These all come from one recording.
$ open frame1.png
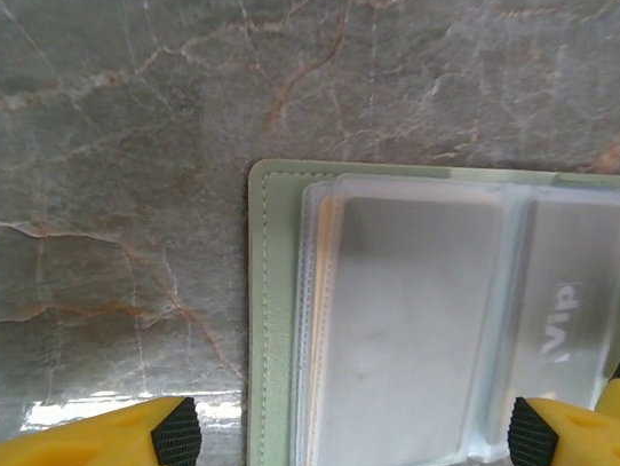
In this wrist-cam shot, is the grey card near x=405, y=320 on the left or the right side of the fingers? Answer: right
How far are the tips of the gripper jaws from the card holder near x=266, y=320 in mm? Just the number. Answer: 40
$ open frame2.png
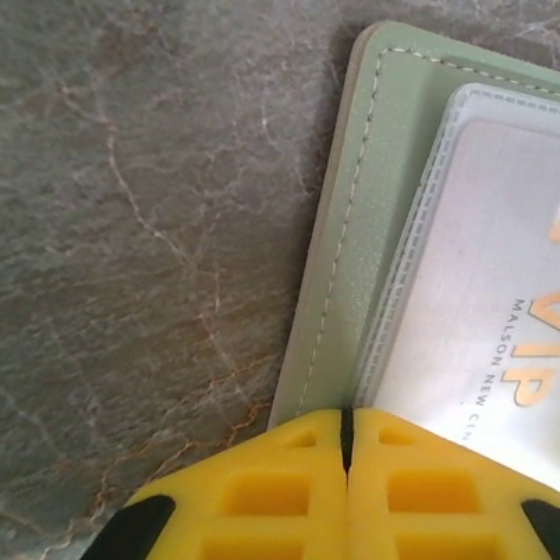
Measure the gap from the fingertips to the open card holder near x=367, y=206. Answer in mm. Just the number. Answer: 41
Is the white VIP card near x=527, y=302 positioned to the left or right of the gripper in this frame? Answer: right
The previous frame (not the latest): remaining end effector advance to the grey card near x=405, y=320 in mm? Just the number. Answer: 44
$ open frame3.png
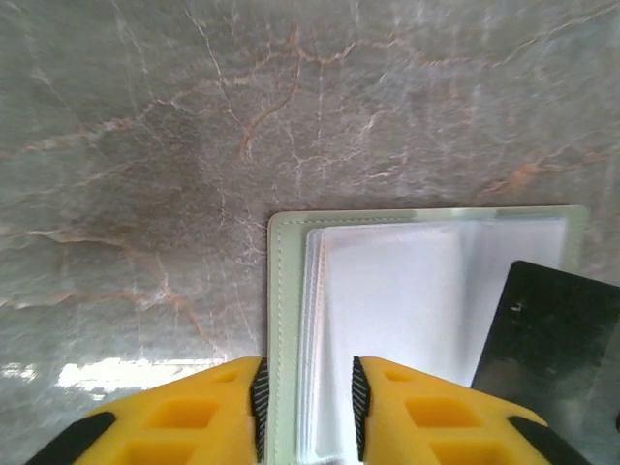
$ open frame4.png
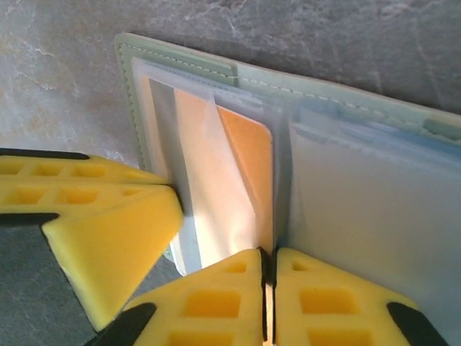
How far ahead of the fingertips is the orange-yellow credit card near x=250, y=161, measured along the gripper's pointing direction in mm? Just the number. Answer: 11
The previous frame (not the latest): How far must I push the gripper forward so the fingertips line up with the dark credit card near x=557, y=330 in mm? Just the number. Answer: 29
